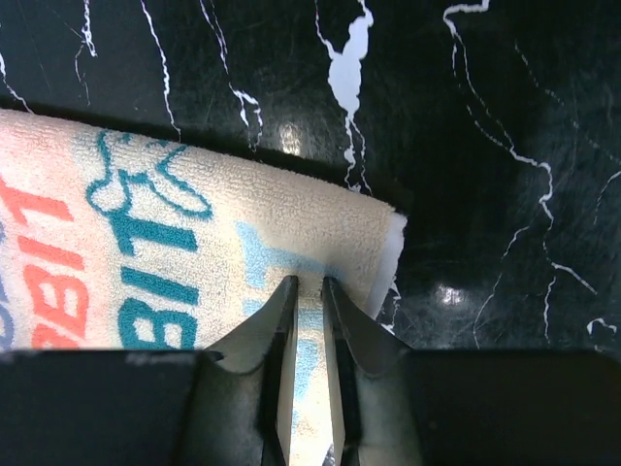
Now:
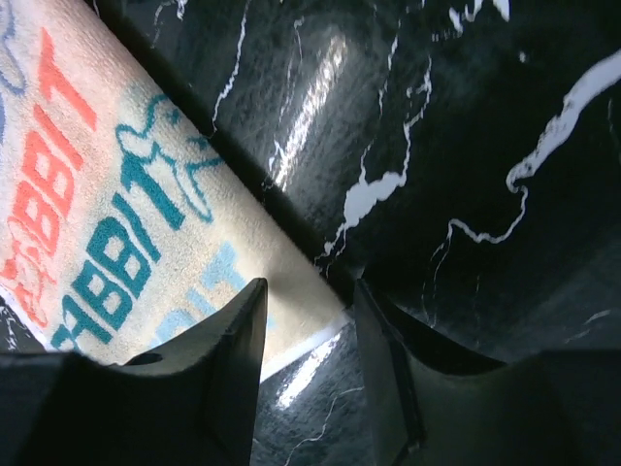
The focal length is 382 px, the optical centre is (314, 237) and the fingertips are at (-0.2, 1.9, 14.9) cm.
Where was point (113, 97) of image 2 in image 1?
[66, 162]
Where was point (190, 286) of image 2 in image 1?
[243, 299]
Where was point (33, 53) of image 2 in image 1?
out of view
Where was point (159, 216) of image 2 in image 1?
[174, 251]
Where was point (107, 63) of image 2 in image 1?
[46, 135]
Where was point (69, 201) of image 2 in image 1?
[84, 313]
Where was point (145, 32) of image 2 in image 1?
[76, 96]
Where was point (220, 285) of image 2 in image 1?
[269, 274]
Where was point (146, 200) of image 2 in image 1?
[152, 248]
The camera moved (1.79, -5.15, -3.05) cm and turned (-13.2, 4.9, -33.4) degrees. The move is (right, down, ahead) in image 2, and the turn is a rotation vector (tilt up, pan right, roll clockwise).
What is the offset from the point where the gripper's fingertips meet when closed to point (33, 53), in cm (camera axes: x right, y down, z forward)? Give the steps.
In image 1: out of view, so can't triangulate
Estimated depth ≈ 17.6 cm
Right of the camera ≈ -13.2 cm
Down from the camera ≈ -8.6 cm
Offset = (right, down, depth) - fingertips = (-13.2, -8.6, 17.6) - (-0.2, 1.9, 14.9) = (-13.0, -10.5, 2.7) cm
Between the fingers? no
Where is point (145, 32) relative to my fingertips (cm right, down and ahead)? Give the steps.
In image 1: (76, 96)
Lens distortion: small
With the camera's turn undone = (76, 96) rotated by (13.2, -4.9, 33.4) degrees = (159, -174)
Shift in y = -174 - 32 = -206 px
Pixels from centre = -174 - 237 = -411 px
Depth = (focal length * move down - pixels from centre * move ahead) / shift = (382 * (-5.15) - (-411) * (-3.05)) / (-206) = (-1967.3 - 1253.55) / (-206) = -3220.85 / (-206) = 15.6 cm
Right of the camera ≈ -7.0 cm
Down from the camera ≈ -8.5 cm
Offset = (right, down, depth) - fingertips = (-7.0, -8.5, 15.6) - (-0.2, 1.9, 14.9) = (-6.8, -10.4, 0.7) cm
Between the fingers? no
